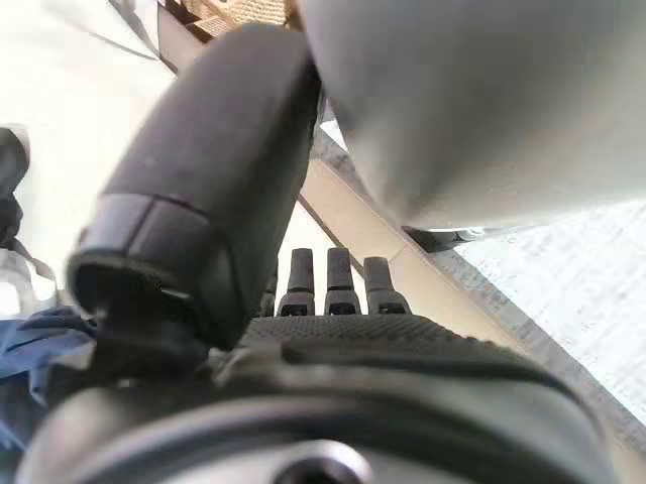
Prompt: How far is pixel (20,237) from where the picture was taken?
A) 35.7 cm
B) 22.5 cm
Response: A

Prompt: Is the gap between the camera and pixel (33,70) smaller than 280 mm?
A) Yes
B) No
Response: B

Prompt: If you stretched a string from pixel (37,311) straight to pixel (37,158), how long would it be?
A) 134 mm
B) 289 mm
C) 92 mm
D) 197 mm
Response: D

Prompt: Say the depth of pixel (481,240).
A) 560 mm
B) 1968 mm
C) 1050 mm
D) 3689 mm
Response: A

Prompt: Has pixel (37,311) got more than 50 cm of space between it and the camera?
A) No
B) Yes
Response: A

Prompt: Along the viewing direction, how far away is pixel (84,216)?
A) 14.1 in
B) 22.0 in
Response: A

